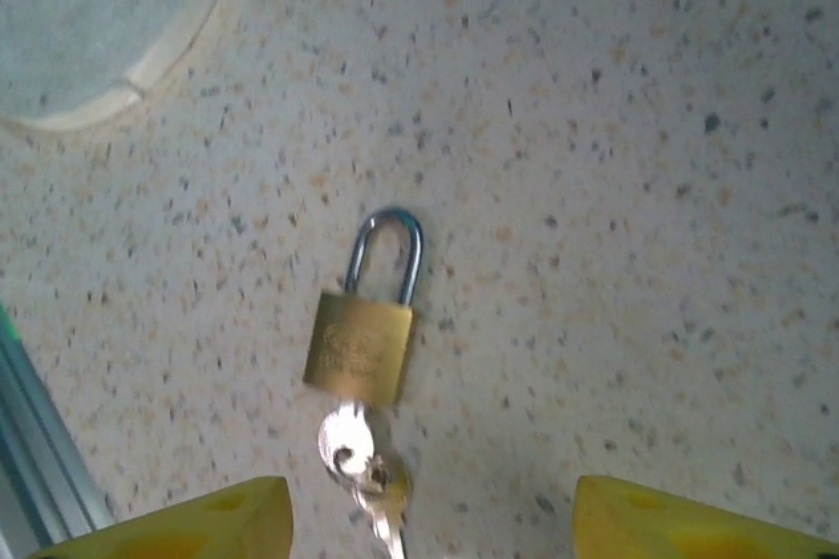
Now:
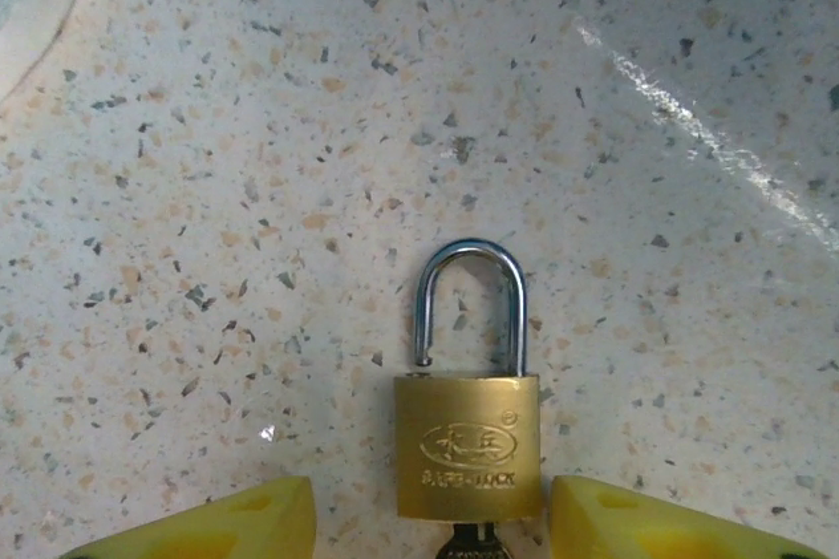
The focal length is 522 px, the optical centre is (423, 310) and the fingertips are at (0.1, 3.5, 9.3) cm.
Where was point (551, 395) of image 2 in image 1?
[451, 324]
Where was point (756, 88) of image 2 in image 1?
[645, 111]
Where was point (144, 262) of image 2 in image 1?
[210, 197]
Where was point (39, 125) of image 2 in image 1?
[168, 103]
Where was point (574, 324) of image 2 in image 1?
[477, 275]
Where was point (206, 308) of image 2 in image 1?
[241, 231]
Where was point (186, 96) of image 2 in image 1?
[254, 90]
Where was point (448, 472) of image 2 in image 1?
[337, 358]
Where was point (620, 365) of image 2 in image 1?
[506, 311]
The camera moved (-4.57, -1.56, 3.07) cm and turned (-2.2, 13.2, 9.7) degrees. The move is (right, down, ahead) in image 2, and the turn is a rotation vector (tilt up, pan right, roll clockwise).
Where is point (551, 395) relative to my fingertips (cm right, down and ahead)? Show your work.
Same point in image 1: (451, 324)
Lens distortion: small
Without the rotation = (451, 324) rotated by (2.2, -13.2, -9.7) degrees = (331, 309)
Shift in x = 331 - 551 = -220 px
Pixels from centre = 331 - 423 = -92 px
Depth = (focal length * move right - pixels from centre * move ahead) / shift = (522 * (-4.57) - (-92) * 3.07) / (-220) = (-2385.54 - (-282.44)) / (-220) = -2103.1 / (-220) = 9.6 cm
Right of the camera = (x - centre x) * depth / focal length = (551 - 423) * 9.6 / 522 = 2.4 cm
Down from the camera = (y - centre y) * depth / focal length = (395 - 310) * 9.6 / 522 = 1.6 cm
From the fingertips = (right, down, depth) - fingertips = (2.4, 1.6, 9.6) - (0.1, 3.5, 9.3) = (2.3, -1.9, 0.3) cm
Between the fingers? maybe
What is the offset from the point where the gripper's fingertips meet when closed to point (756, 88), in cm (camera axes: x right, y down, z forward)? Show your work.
Same point in image 1: (645, 111)
Lens distortion: small
Without the rotation = (645, 111) rotated by (2.2, -13.2, -9.7) degrees = (481, 77)
Shift in x = 481 - 756 = -275 px
Pixels from centre = 481 - 423 = 58 px
Depth = (focal length * move right - pixels from centre * move ahead) / shift = (522 * (-4.57) - 58 * 3.07) / (-275) = (-2385.54 - 178.06) / (-275) = -2563.6 / (-275) = 9.3 cm
Right of the camera = (x - centre x) * depth / focal length = (756 - 423) * 9.3 / 522 = 5.9 cm
Down from the camera = (y - centre y) * depth / focal length = (88 - 310) * 9.3 / 522 = -4.0 cm
From the fingertips = (right, down, depth) - fingertips = (5.9, -4.0, 9.3) - (0.1, 3.5, 9.3) = (5.8, -7.5, 0.0) cm
Between the fingers? no
